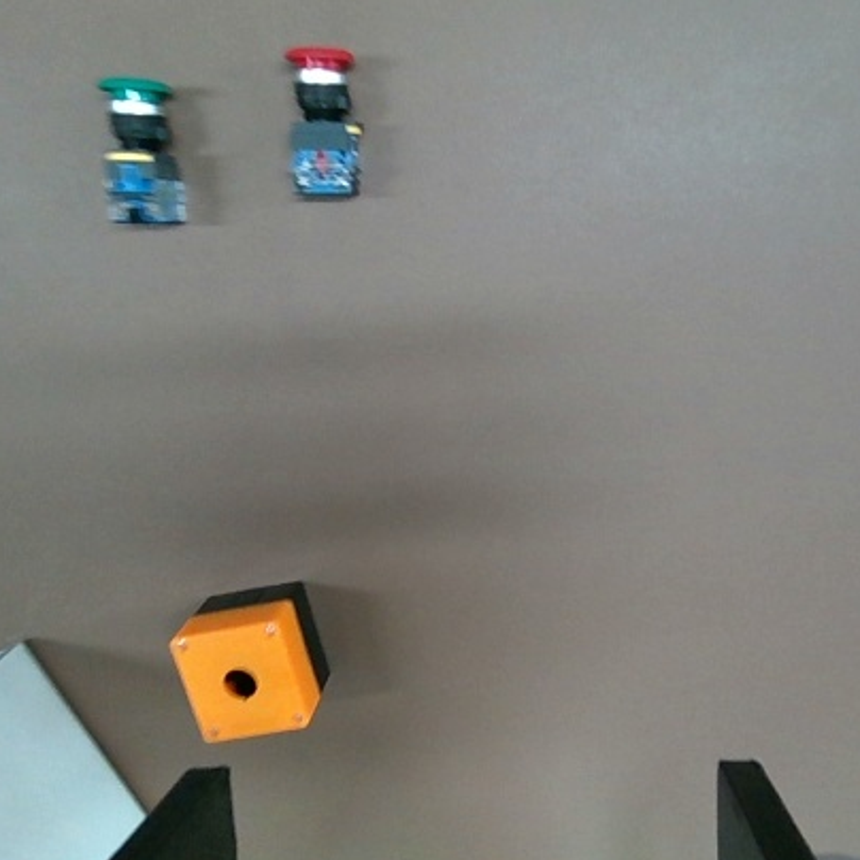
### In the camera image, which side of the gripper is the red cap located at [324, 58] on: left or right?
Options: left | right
left

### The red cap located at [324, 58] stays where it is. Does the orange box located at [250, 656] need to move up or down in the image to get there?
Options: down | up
up

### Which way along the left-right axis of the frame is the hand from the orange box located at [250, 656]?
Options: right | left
right

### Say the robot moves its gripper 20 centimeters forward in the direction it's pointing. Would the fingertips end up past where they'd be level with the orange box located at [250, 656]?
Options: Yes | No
No

